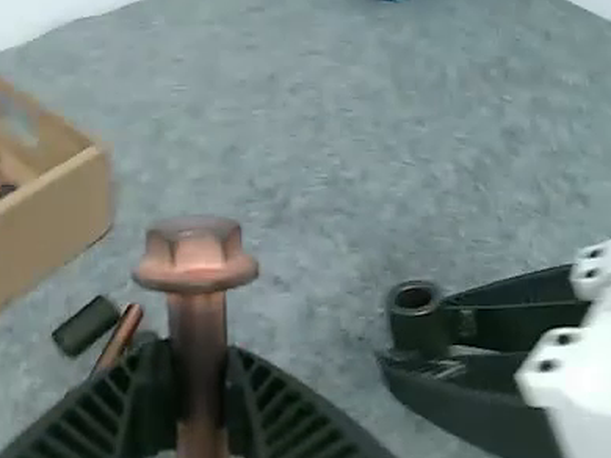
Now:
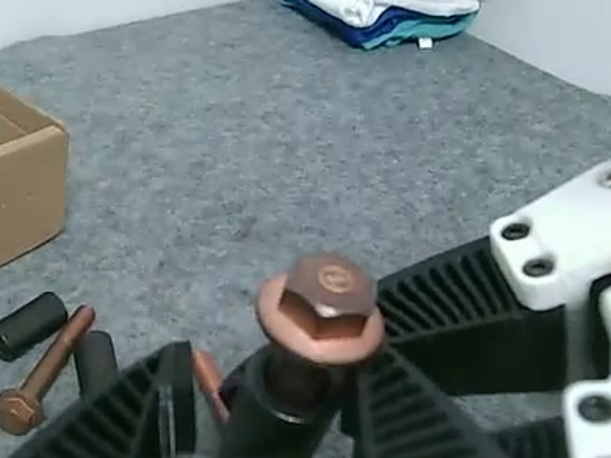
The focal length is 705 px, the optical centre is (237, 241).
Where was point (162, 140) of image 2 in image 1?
[197, 124]
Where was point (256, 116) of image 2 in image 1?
[284, 90]
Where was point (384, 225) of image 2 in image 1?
[409, 200]
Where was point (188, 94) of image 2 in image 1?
[219, 72]
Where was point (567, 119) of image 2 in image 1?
[602, 66]
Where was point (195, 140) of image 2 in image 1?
[227, 122]
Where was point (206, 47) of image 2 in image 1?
[234, 17]
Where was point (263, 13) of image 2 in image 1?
out of view
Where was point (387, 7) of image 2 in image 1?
out of view
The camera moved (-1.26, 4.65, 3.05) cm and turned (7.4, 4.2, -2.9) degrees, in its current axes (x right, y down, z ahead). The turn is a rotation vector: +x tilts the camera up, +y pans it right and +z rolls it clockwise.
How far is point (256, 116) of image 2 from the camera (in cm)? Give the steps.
Same point in image 1: (284, 90)
Lens distortion: small
With the camera's turn undone = (284, 90) rotated by (-7.4, -4.2, 2.9) degrees = (237, 185)
Parallax in y = 185 - 116 = 69 px
Pixels from centre = 185 - 241 = -56 px
Depth = (focal length * move down - pixels from centre * move ahead) / parallax = (705 * 4.65 - (-56) * 3.05) / 69 = (3278.25 - (-170.8)) / 69 = 3449.05 / 69 = 50.0 cm
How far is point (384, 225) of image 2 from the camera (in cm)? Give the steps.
Same point in image 1: (409, 200)
Lens distortion: small
With the camera's turn undone = (409, 200) rotated by (-7.4, -4.2, 2.9) degrees = (355, 298)
Parallax in y = 298 - 225 = 73 px
Pixels from centre = 298 - 241 = 57 px
Depth = (focal length * move down - pixels from centre * move ahead) / parallax = (705 * 4.65 - 57 * 3.05) / 73 = (3278.25 - 173.85) / 73 = 3104.4 / 73 = 42.5 cm
